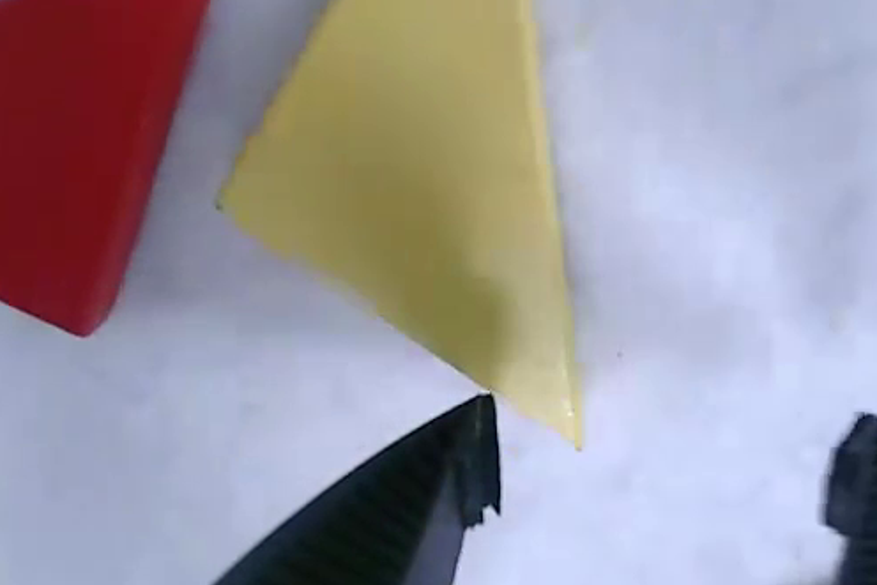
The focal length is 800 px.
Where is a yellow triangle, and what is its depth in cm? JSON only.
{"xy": [395, 172], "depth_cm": 11.9}
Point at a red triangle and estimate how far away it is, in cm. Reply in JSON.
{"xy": [68, 66], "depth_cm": 11.1}
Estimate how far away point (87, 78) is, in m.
0.11
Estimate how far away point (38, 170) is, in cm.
11.7
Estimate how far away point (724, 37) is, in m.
0.11
